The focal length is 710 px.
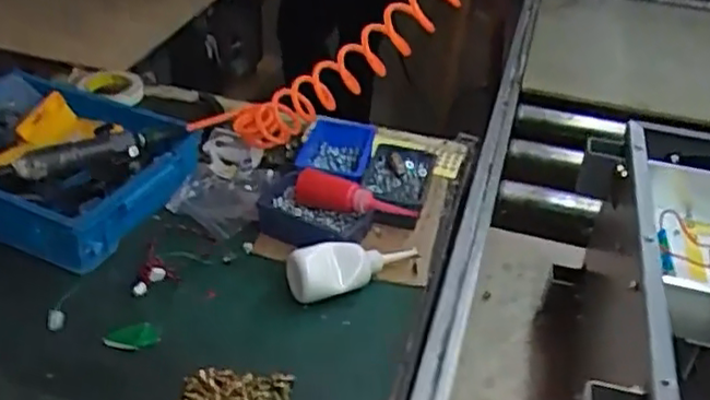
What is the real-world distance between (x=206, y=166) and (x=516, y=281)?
1.680ft

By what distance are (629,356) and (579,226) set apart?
1.605 feet

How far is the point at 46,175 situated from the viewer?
0.959 m

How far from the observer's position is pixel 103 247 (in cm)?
92.3

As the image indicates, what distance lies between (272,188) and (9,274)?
1.215ft

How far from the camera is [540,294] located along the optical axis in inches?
36.37

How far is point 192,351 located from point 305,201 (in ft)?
0.981

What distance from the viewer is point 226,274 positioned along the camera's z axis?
35.47 inches

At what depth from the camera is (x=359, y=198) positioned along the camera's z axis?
3.143 feet

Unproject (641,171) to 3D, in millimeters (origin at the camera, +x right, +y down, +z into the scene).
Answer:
(312, -31, 768)

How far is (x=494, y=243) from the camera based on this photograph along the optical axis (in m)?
1.030

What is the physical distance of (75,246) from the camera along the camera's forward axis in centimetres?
89.2

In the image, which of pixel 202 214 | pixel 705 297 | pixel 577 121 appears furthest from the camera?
pixel 577 121

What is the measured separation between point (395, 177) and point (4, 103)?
2.119 feet

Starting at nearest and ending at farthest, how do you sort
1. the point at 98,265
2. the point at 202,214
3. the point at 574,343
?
1. the point at 574,343
2. the point at 98,265
3. the point at 202,214

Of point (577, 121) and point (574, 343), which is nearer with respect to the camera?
point (574, 343)

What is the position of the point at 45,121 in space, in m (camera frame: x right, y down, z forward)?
(-0.451, -0.114, 1.028)

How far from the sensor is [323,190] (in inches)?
39.69

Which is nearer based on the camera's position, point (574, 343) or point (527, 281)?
point (574, 343)

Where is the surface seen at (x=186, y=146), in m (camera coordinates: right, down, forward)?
(-0.256, -0.080, 1.072)

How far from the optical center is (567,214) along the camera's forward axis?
1200 millimetres

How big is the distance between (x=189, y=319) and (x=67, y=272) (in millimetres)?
195

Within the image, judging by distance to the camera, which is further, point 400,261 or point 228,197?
point 228,197
